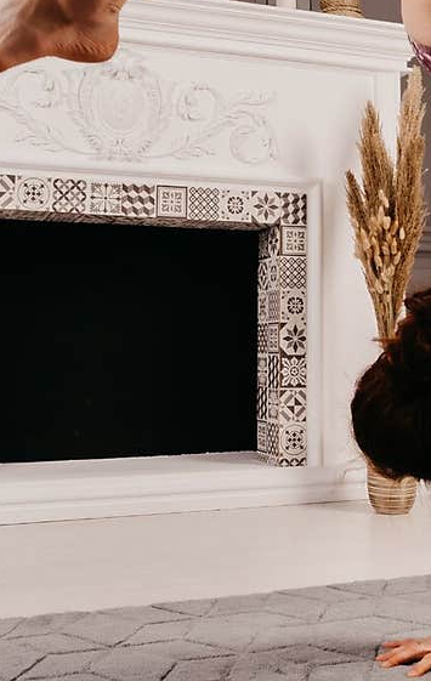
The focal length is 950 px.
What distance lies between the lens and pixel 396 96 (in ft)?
11.9

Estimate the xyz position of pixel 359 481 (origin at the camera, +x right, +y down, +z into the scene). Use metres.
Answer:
(0.53, 0.50, 3.52)

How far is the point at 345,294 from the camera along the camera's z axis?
140 inches

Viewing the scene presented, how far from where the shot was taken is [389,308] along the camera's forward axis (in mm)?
3374

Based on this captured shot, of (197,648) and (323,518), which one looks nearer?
(197,648)

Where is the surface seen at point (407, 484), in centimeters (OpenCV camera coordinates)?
(66, 48, 329)

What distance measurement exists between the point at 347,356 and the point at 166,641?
1.84m

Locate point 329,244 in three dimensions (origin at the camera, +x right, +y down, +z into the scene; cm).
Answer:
(43, -36, 355)

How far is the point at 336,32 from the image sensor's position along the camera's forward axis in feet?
11.5

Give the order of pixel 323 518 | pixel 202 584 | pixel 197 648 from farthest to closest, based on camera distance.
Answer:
pixel 323 518 → pixel 202 584 → pixel 197 648

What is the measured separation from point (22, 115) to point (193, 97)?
1.98 feet

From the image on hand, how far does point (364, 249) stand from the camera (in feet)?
11.1

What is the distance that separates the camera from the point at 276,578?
7.70 ft

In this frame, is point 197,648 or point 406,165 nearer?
point 197,648

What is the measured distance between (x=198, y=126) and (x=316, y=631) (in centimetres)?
199

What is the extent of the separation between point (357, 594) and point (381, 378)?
3.37 ft

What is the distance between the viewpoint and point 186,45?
334 cm

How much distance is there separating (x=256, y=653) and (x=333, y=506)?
5.49 ft

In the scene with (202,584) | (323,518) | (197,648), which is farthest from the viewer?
(323,518)

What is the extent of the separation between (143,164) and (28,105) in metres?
0.43

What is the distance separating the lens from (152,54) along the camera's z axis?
3321 millimetres

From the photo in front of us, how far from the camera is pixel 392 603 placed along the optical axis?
2.08 m

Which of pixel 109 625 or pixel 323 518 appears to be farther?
pixel 323 518
